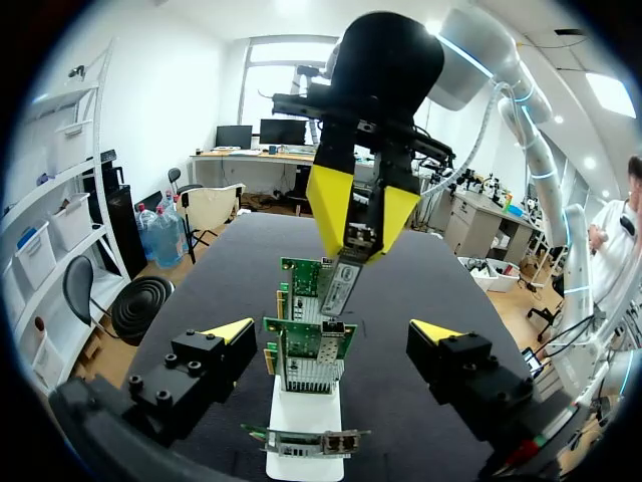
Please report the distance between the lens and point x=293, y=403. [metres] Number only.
0.19

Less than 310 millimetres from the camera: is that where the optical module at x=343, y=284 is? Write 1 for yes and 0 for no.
1

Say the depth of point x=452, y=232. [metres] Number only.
1.87

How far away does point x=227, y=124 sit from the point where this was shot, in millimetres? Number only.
2598

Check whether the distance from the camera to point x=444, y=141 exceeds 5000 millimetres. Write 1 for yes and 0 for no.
0

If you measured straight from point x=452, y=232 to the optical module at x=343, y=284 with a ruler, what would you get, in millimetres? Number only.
2138

